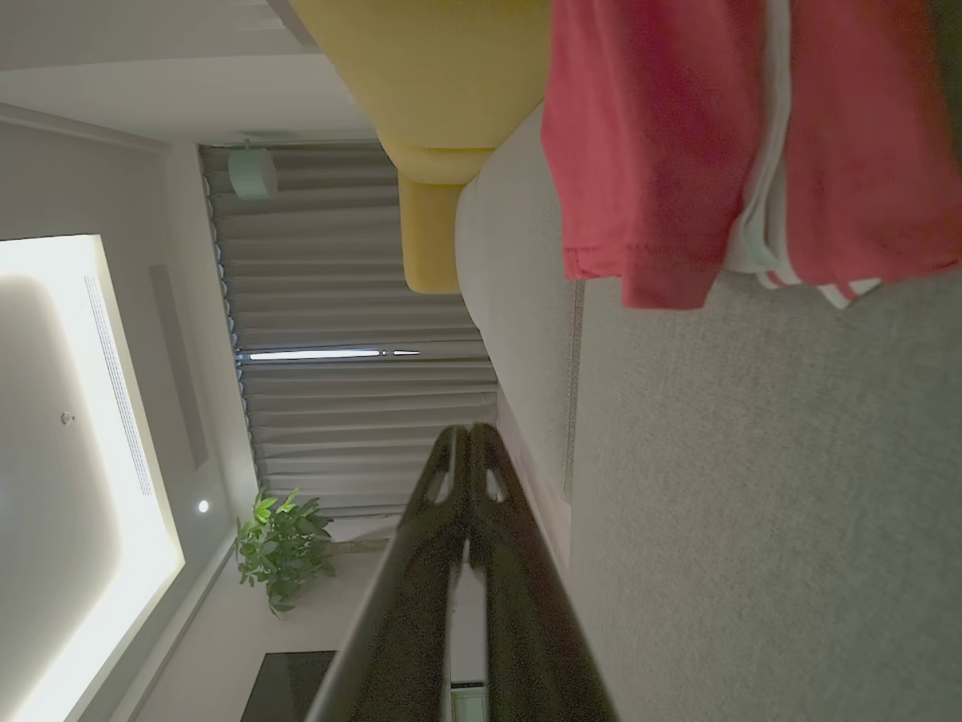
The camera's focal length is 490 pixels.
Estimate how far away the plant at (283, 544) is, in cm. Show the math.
Real size ≈ 69.5 cm
Endpoints: (240, 579), (320, 515)
Apparent size = √((320 - 240)² + (579 - 515)²) = 102 px
Distance = focal length · real size / apparent size = 490 · 69.5 / 102 = 333.9 cm
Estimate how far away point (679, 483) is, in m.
0.221
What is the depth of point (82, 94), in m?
1.836
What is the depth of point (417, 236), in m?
2.659
